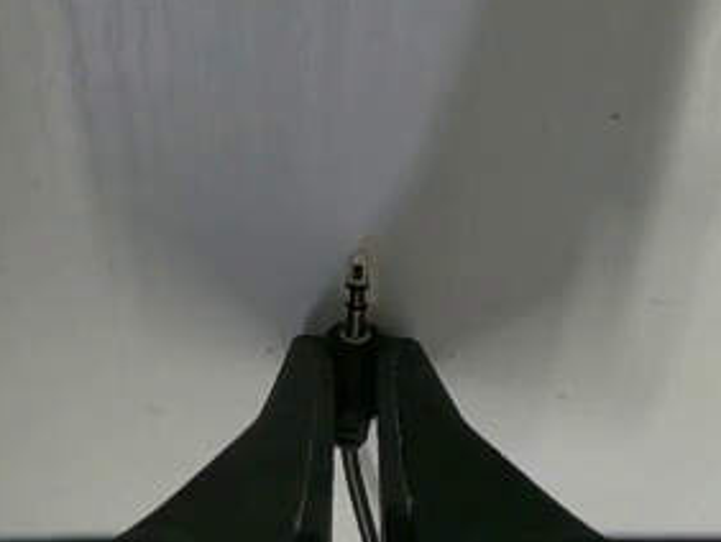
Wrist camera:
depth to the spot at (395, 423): 106 millimeters.
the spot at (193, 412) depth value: 162 millimeters.
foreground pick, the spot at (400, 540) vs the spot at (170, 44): The spot at (400, 540).
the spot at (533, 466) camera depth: 163 millimeters.
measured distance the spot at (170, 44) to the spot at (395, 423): 53 millimeters.
